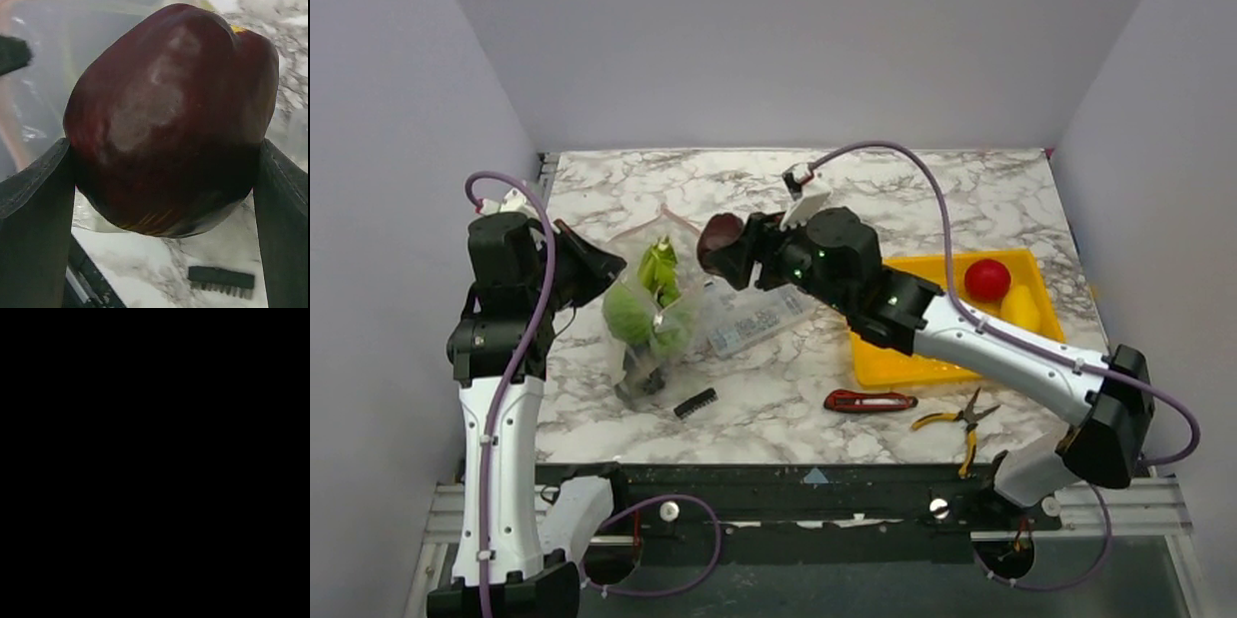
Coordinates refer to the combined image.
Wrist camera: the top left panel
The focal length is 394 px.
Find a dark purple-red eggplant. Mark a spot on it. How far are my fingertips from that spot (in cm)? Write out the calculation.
Where the fingertips would meet: at (169, 149), depth ≈ 14.9 cm
Dark purple-red eggplant: at (174, 115), depth ≈ 11.4 cm
Ahead = object depth − fingertip depth = 11.4 − 14.9 = -3.5 cm
Right of the fingertips ≈ 0.3 cm
Down from the fingertips ≈ -1.4 cm
Distance = √(ahead² + right² + down²) = √((-3.5)² + 0.3² + (-1.4)²) = 3.8 cm
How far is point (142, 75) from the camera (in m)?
0.116
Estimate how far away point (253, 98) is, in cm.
12.9
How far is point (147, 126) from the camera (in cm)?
11.5
